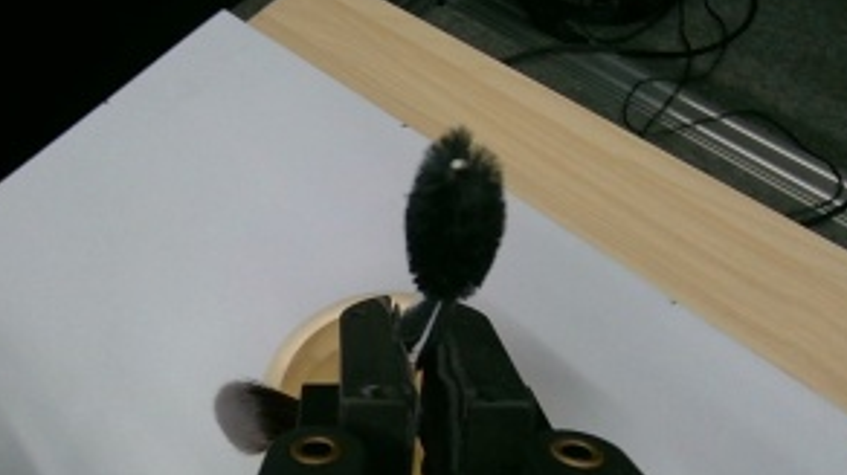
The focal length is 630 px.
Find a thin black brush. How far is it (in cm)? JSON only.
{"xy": [256, 409], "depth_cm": 21.6}
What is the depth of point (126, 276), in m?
0.412
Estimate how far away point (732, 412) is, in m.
0.306
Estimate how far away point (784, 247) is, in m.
0.367
